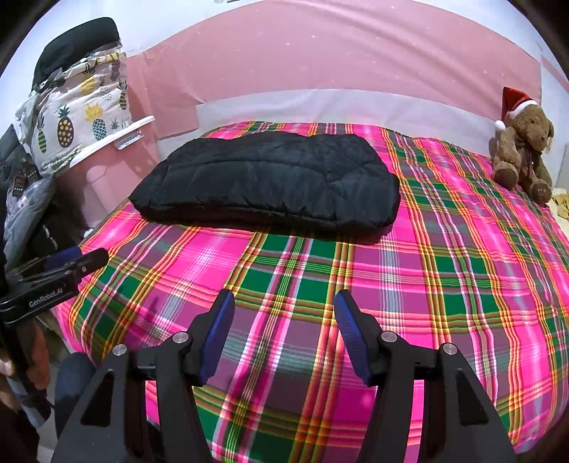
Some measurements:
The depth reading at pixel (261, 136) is 42.1 centimeters.
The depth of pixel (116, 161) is 53.0 centimeters.
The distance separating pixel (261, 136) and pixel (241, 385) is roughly 43.2 centimeters.
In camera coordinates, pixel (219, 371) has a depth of 18.9 centimeters.
